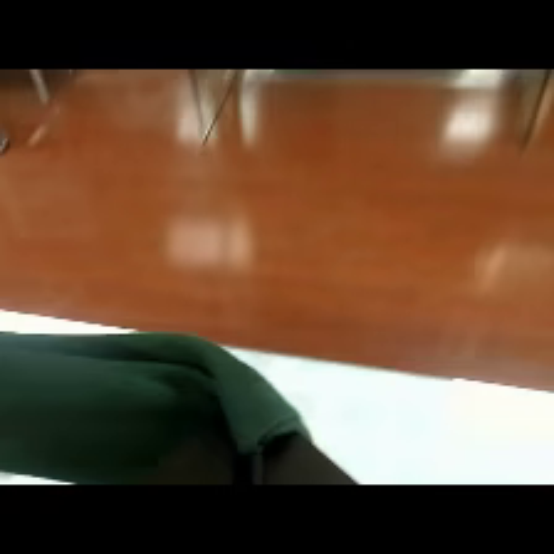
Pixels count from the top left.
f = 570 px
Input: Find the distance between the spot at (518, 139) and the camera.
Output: 41.4 inches
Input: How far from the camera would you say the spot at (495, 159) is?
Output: 40.2 inches
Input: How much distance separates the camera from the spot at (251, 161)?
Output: 43.2 inches
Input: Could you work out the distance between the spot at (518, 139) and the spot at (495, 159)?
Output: 3.0 inches
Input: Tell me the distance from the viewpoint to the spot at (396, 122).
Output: 44.5 inches
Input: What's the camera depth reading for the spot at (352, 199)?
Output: 39.0 inches
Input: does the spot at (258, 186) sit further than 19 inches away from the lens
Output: yes
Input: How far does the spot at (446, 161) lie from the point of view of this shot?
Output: 40.6 inches
